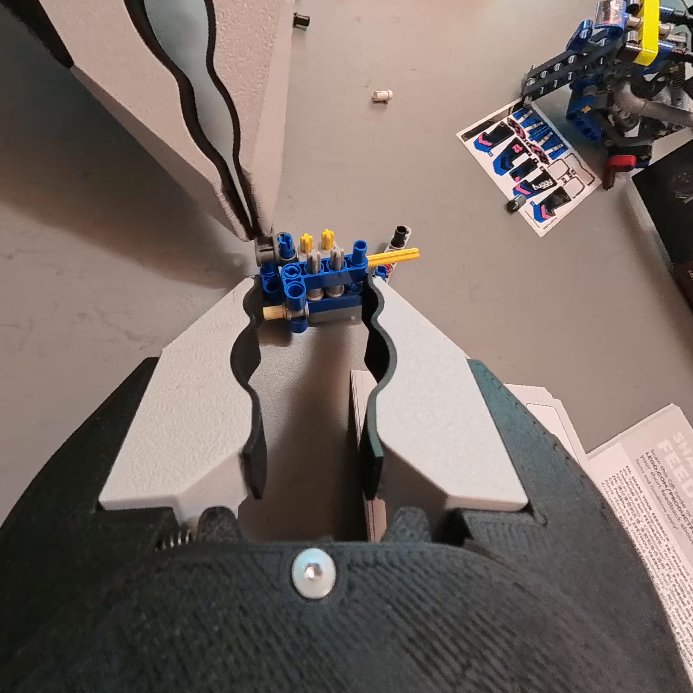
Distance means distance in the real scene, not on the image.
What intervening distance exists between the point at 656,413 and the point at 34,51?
349 mm

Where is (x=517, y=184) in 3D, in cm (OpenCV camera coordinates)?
(10.3, -10.0, 22.9)

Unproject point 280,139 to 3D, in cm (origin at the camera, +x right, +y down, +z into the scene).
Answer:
(-2.1, -6.4, 10.8)

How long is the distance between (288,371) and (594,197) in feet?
0.780

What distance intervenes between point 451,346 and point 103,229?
0.438ft

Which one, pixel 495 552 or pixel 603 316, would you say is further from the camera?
pixel 603 316

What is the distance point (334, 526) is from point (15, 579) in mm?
106

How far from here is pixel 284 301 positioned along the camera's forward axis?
128mm

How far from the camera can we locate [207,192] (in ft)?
0.354

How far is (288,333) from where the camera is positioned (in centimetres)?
15.3

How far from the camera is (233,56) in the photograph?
3.51 inches

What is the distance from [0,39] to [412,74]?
0.680 feet

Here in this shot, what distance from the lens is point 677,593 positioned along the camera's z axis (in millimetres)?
188

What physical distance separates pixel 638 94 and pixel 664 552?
253 mm

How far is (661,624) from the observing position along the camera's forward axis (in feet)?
0.184

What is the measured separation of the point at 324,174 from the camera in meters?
0.178

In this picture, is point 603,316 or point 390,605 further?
point 603,316

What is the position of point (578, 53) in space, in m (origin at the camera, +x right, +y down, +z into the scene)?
(0.143, -0.184, 0.230)

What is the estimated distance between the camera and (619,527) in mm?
68

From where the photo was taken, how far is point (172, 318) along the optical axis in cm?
13.6
